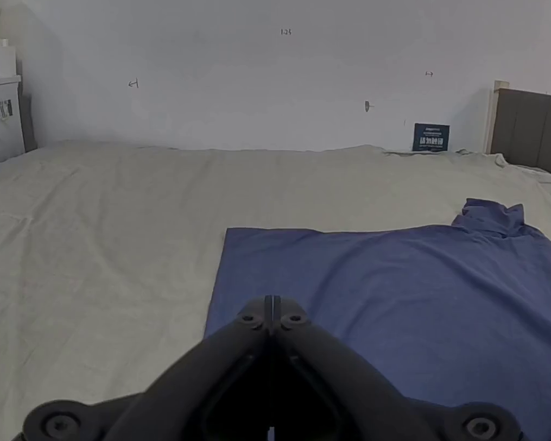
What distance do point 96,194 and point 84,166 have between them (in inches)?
10.89

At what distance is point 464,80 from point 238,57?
0.982m

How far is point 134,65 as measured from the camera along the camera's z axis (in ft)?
3.541

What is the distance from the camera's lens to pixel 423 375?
29.5 cm

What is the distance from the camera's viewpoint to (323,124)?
1.184 m

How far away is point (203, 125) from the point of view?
119.1 centimetres

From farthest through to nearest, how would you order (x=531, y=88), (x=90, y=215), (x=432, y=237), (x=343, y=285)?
1. (x=531, y=88)
2. (x=90, y=215)
3. (x=432, y=237)
4. (x=343, y=285)

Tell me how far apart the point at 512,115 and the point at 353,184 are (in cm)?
79.5

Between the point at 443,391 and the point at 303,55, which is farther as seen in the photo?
the point at 303,55

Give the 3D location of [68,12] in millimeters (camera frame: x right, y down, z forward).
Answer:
(-955, -891, 955)

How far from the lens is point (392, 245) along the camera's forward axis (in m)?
0.517

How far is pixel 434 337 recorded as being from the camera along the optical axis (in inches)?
13.40

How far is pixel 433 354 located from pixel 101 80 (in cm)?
144.3

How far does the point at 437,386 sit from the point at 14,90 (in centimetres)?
169.1

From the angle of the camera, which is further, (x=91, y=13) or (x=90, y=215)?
(x=91, y=13)

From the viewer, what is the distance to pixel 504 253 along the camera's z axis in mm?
469

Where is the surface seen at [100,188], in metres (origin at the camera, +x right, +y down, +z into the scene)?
(-0.452, -0.068, 0.714)

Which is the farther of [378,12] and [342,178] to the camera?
[378,12]

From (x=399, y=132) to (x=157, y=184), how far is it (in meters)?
0.979

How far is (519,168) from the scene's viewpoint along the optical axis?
828 mm

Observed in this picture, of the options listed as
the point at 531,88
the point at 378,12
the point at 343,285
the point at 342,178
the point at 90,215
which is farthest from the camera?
the point at 531,88

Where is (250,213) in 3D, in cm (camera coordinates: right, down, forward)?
(-5.1, -1.3, 63.1)

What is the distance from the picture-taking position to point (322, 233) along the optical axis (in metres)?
0.561
